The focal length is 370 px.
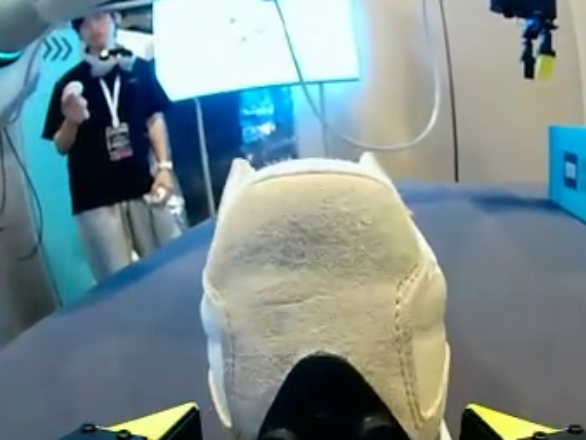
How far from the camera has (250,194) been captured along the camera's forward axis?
7.9 cm

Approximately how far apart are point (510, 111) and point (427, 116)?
1.435 feet

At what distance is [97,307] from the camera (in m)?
0.341

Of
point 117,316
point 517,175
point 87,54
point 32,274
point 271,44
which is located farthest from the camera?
point 32,274

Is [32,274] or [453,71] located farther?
[32,274]

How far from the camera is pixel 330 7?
1667 mm

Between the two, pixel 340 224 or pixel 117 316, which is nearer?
pixel 340 224

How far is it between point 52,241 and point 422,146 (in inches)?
90.64

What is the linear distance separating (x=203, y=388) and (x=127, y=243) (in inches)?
50.69

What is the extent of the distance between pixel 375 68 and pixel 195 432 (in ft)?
6.592

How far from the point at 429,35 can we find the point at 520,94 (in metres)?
0.551

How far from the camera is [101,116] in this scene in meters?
1.182

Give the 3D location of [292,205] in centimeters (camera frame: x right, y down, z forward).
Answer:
(0.0, -0.3, 7.6)

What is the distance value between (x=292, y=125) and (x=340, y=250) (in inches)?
89.29

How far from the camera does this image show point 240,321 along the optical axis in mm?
76

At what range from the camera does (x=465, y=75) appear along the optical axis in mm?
1582

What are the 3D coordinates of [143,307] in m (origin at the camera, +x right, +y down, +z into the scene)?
(-0.147, 0.079, 0.325)

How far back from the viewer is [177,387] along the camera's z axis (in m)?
0.197

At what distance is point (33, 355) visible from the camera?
0.251 m

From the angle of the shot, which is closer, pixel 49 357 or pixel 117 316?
pixel 49 357

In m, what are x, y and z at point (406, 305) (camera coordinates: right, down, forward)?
(0.024, 0.018, 0.072)

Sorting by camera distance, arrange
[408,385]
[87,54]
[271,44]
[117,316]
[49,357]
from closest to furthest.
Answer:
1. [408,385]
2. [49,357]
3. [117,316]
4. [87,54]
5. [271,44]

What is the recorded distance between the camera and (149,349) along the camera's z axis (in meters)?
0.246
